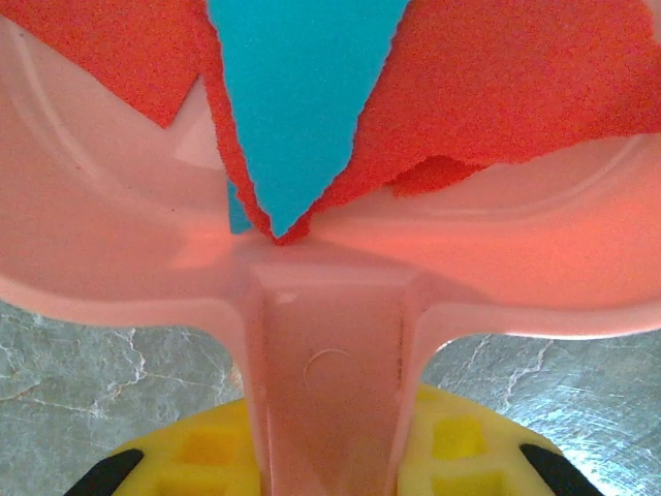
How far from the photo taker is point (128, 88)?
0.076 metres

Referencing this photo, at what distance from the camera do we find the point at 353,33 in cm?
6.3

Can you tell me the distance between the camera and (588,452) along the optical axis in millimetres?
138

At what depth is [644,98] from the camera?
2.55 inches

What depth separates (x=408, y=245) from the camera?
75mm

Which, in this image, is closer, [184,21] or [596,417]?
[184,21]

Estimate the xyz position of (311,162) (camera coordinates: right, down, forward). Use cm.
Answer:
(-0.2, -1.4, 6.8)

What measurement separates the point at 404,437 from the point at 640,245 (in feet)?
0.161

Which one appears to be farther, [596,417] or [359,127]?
[596,417]

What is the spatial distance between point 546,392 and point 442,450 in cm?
7.1

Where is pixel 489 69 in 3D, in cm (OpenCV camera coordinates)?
(2.7, -2.9, 6.6)

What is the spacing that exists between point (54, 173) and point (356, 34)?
6.1cm

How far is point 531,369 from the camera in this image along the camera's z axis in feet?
0.393

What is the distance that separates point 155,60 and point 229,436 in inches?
2.67

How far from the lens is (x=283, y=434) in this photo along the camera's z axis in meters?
0.066

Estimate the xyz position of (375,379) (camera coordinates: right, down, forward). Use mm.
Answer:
(8, 20, 63)

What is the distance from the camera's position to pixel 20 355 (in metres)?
0.120

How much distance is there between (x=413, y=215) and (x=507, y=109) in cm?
2.5

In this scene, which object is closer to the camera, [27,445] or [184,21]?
[184,21]

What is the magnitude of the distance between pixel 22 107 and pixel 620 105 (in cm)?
10.5

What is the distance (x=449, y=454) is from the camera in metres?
0.073
